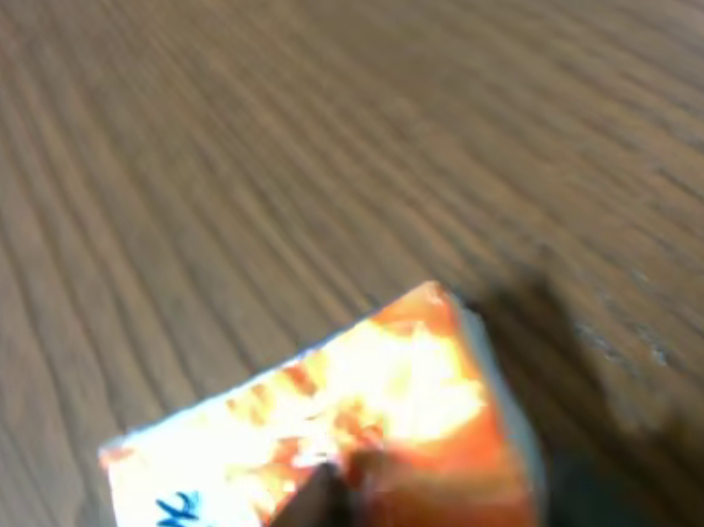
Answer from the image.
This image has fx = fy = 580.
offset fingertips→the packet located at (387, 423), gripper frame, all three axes 7 mm left / 19 mm up / 3 mm back
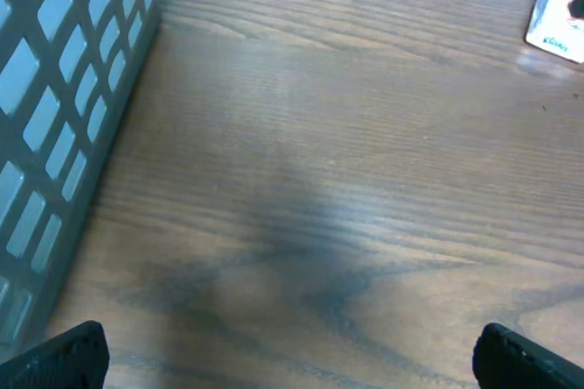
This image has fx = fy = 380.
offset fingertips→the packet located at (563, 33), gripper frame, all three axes 246 mm right / 68 mm up / 300 mm forward
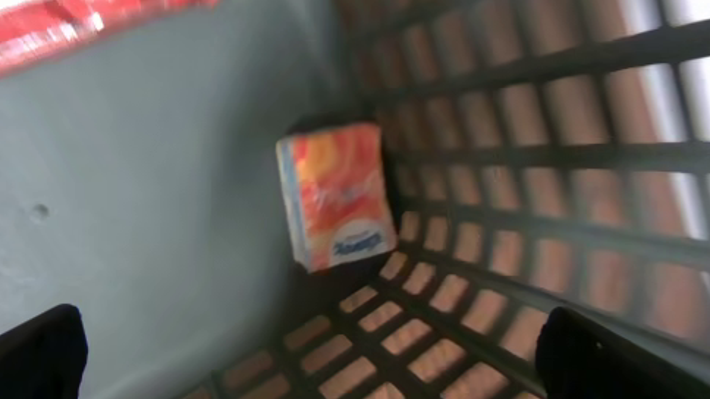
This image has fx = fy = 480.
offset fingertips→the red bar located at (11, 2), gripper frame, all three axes 130 mm left / 46 mm up / 146 mm forward
